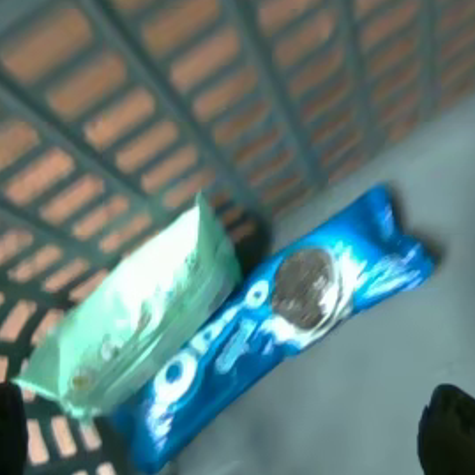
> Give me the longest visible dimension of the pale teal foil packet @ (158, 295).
11.2 cm.
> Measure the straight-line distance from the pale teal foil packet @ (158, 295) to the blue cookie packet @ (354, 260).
10.3 cm.
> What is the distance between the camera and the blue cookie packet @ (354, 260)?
29.5 cm.
